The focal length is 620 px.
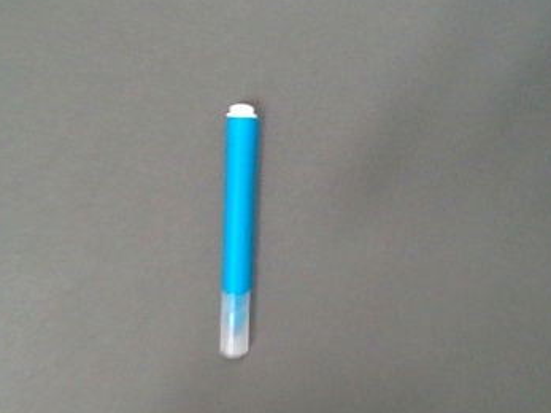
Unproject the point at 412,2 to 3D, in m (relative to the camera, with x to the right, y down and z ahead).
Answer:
(0.070, -0.105, 0.326)

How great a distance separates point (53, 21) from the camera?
32.1 centimetres

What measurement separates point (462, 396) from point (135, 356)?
191mm

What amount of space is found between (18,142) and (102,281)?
0.087 m

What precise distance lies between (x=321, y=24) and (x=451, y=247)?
139 mm

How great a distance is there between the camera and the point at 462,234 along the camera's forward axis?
341 millimetres

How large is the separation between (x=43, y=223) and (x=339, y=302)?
0.553 ft

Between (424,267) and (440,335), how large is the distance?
0.042 m

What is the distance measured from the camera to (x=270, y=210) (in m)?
0.336

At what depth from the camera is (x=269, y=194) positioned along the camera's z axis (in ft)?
1.101

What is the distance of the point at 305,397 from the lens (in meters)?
0.350

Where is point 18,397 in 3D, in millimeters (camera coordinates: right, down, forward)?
(-148, 110, 344)

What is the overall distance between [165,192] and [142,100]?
5.0 cm

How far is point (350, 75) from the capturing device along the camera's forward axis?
0.329m

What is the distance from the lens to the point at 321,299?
0.343 m

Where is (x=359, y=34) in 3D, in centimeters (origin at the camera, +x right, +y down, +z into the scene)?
(4.4, -8.9, 32.7)

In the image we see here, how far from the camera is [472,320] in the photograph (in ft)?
1.138

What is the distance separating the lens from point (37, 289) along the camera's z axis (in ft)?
1.107
